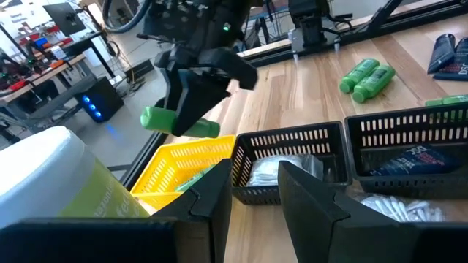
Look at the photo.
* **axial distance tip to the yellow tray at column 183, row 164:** 28.8 cm
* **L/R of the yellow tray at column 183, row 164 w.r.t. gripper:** Left
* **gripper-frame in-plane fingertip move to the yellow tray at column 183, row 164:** 10.5 cm to the left, 14.5 cm down
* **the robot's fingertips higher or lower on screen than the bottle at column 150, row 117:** Lower
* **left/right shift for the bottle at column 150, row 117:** 10.2 cm to the left
